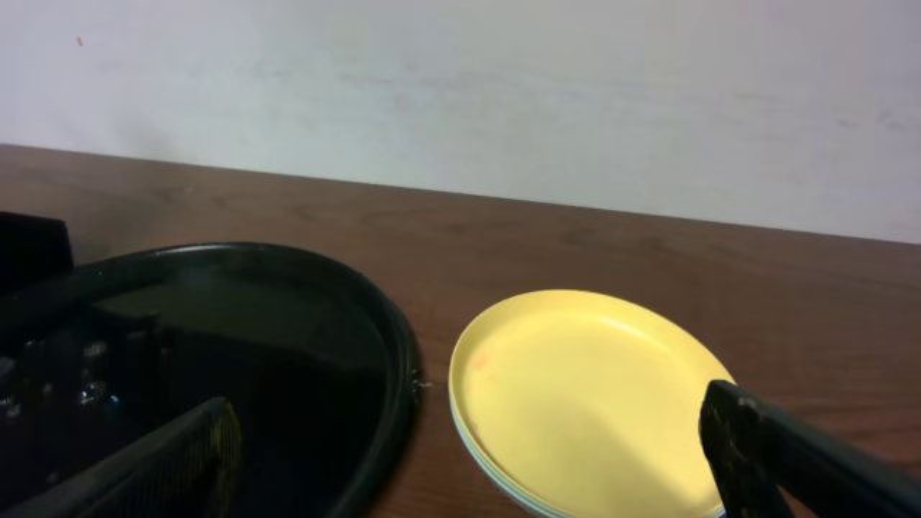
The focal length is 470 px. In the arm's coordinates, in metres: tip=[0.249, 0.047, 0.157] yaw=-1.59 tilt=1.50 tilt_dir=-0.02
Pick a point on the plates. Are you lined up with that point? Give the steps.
Plates: at (583, 410)
Going straight down, the gripper lands: below the image
Offset right in the image ~ 0.087 m
Offset up in the image ~ 0.156 m
Image right, in the arm's axes = (cos(yaw), sin(yaw)) = (cos(-1.59), sin(-1.59)) = (-0.019, -1.000)
Image up, in the arm's axes = (-sin(yaw), cos(yaw)) = (1.000, -0.019)
Move = offset right * image right + offset up * image up = 0.087 * (-0.019, -1.000) + 0.156 * (1.000, -0.019) = (0.154, -0.090) m
New position = tip + move = (0.249, 0.047) + (0.154, -0.090) = (0.403, -0.043) m
Length of the move = sqrt(0.154**2 + (-0.090)**2) = 0.178 m
Lined up (within 0.02 m)? 0.178 >= 0.02, so no
